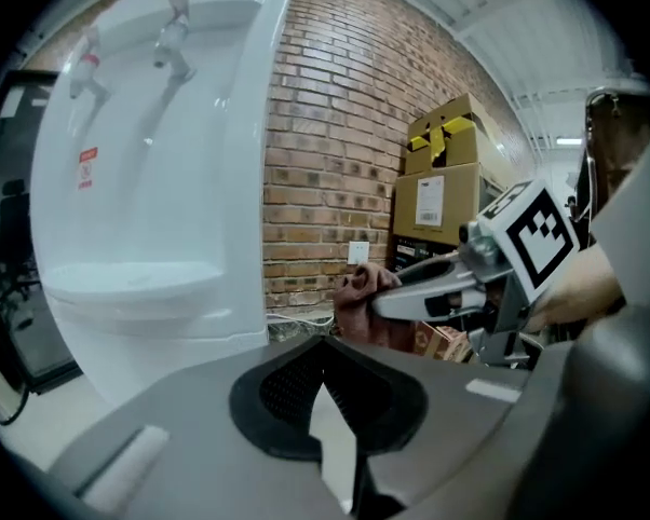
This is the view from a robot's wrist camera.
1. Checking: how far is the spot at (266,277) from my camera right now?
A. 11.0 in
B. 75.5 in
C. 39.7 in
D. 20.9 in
D
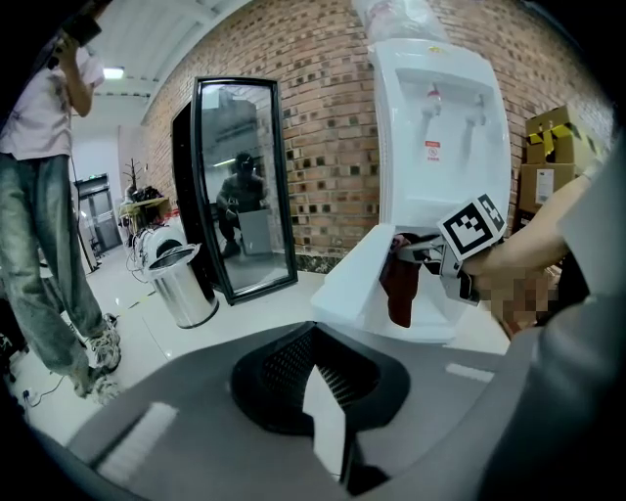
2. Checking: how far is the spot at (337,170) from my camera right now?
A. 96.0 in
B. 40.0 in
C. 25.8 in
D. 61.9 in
C
